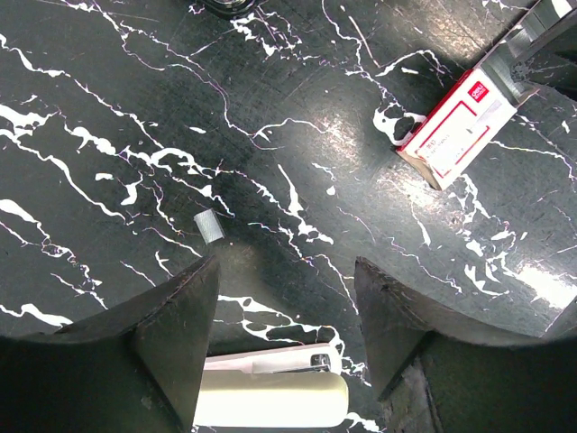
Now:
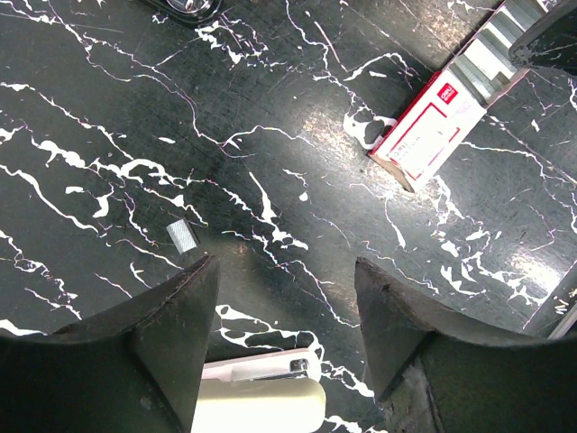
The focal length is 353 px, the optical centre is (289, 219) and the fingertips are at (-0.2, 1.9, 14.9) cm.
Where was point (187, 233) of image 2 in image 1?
[214, 223]
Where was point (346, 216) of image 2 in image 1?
[372, 212]
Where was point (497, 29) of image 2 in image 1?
[525, 29]
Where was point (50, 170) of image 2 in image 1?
[81, 157]
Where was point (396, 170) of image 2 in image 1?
[423, 168]
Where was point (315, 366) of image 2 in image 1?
[335, 362]
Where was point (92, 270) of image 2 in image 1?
[117, 257]
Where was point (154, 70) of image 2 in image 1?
[188, 60]
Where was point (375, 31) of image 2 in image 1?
[409, 27]
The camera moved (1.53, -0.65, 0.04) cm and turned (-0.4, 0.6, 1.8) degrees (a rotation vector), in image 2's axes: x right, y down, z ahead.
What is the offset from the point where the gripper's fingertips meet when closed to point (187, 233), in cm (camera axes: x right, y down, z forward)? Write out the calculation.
Same point in image 1: (214, 223)
Lens distortion: small
With the camera's turn undone = (214, 223) rotated by (0.4, -0.6, -1.8) degrees = (210, 223)
Shift in x = 210 - 187 = 23 px
Pixels from centre = 210 - 289 = -79 px
Depth = (focal length · move right - pixels from centre · move ahead) / shift = (353 · 1.53 - (-79) · 0.04) / 23 = (540.09 - (-3.16)) / 23 = 543.25 / 23 = 23.6 cm
Right of the camera = (x - centre x) · depth / focal length = (187 - 289) · 23.6 / 353 = -6.8 cm
Down from the camera = (y - centre y) · depth / focal length = (233 - 219) · 23.6 / 353 = 0.9 cm
From the fingertips = (right, down, depth) - fingertips = (-6.8, 0.9, 23.6) - (-0.2, 1.9, 14.9) = (-6.6, -1.0, 8.7) cm
If I closed now, would that point be between the fingertips? no
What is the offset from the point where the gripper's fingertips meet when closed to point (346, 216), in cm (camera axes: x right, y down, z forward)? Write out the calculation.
Same point in image 1: (372, 212)
Lens distortion: small
With the camera's turn undone = (372, 212) rotated by (0.4, -0.6, -1.8) degrees = (368, 207)
Shift in x = 368 - 346 = 22 px
Pixels from centre = 368 - 289 = 79 px
Depth = (focal length · move right - pixels from centre · move ahead) / shift = (353 · 1.53 - 79 · 0.04) / 22 = (540.09 - 3.16) / 22 = 536.93 / 22 = 24.4 cm
Right of the camera = (x - centre x) · depth / focal length = (346 - 289) · 24.4 / 353 = 3.9 cm
Down from the camera = (y - centre y) · depth / focal length = (216 - 219) · 24.4 / 353 = -0.2 cm
From the fingertips = (right, down, depth) - fingertips = (3.9, -0.2, 24.4) - (-0.2, 1.9, 14.9) = (4.1, -2.1, 9.5) cm
If I closed now, would that point be between the fingertips? no
